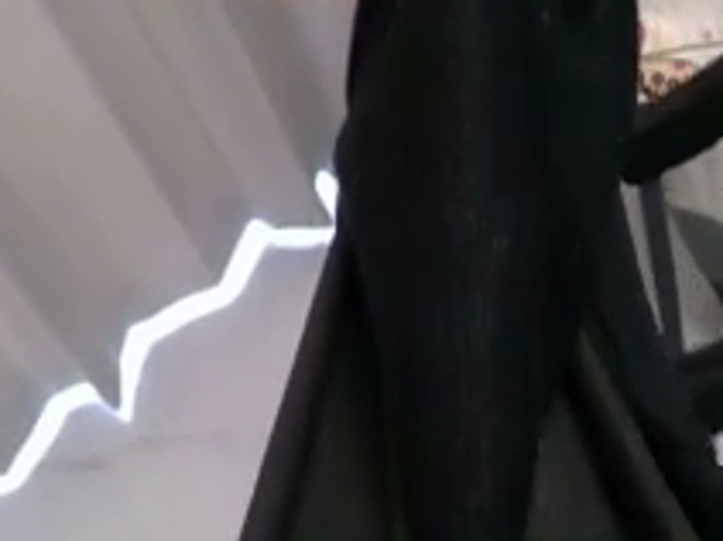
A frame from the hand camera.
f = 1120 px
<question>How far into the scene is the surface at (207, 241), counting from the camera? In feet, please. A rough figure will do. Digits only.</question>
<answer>6</answer>
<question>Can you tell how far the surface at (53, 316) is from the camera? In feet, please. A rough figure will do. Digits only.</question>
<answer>5</answer>
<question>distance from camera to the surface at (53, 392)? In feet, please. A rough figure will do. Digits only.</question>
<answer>6</answer>
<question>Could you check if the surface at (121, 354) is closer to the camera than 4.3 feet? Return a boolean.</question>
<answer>False</answer>
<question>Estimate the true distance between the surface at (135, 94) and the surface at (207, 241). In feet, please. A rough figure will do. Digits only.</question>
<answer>1</answer>
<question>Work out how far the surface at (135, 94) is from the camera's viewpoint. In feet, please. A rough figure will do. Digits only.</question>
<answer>5</answer>
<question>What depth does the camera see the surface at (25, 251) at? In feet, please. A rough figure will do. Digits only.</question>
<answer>5</answer>
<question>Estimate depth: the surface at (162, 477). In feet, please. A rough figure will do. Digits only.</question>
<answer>5</answer>
